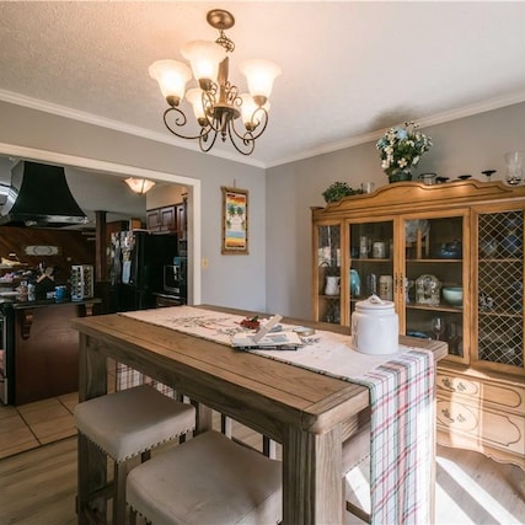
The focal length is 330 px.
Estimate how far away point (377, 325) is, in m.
1.129
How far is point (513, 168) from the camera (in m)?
1.963
